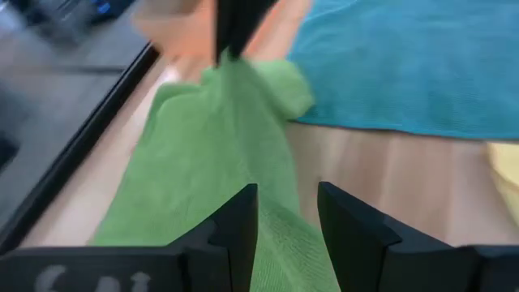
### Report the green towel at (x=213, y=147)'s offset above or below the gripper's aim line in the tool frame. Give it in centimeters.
down 3.7 centimeters

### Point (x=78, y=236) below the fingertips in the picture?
yes

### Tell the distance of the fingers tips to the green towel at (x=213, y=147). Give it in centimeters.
17.7 centimeters

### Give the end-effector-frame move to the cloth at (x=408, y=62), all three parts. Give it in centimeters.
right 13.2 centimeters / up 4.8 centimeters / forward 17.2 centimeters

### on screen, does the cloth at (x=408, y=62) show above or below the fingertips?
above

